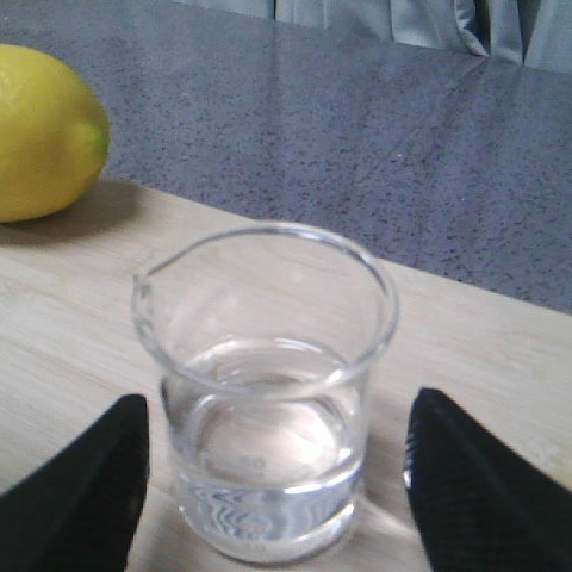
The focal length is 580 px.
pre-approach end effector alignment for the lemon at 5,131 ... Left by 9.2 cm, up by 4.6 cm
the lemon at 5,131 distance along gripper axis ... 10.2 cm
